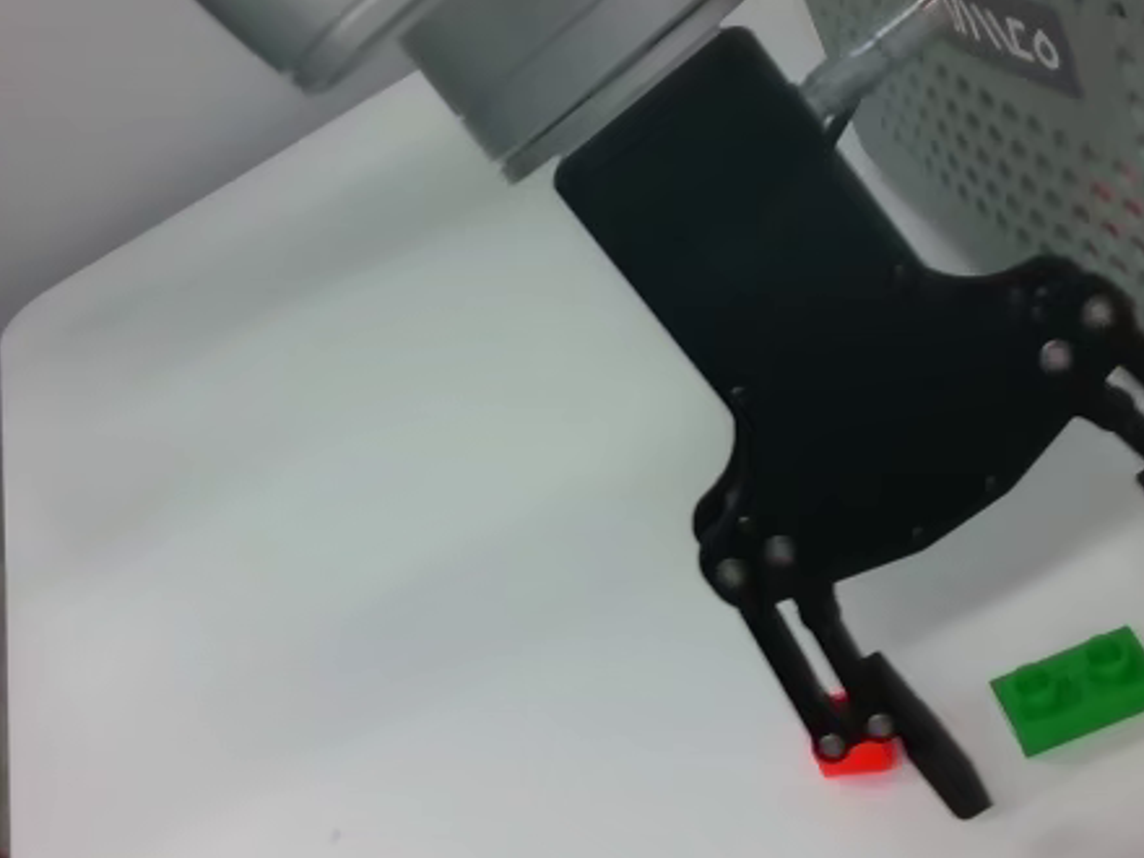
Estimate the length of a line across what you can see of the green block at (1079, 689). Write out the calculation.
Actual span ≈ 1.8 cm
Endpoints: (1064, 650), (1096, 729)
Span in the image = sqrt((1096 - 1064)^2 + (729 - 650)^2) = 85 px
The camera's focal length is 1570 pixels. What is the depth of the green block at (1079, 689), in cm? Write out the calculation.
Distance = focal length * actual span / span in the image = 1570 * 1.8 / 85 = 33.2 cm
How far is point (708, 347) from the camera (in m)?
0.255
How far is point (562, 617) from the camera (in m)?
0.426
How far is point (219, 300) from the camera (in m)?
0.660
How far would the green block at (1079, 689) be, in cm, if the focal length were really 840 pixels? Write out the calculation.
Distance = focal length * actual span / span in the image = 840 * 1.8 / 85 = 17.8 cm
